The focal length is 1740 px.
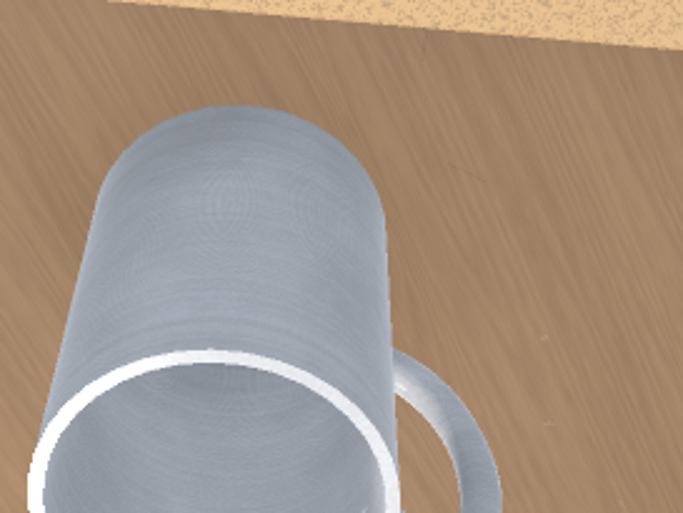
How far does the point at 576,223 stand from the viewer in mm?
454

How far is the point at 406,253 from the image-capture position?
18.05 inches

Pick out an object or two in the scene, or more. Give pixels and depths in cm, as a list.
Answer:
- mug (226, 449): 43.5 cm

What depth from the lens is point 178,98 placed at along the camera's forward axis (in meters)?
0.436

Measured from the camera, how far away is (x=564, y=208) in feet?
1.482

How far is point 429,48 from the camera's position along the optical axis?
429 millimetres
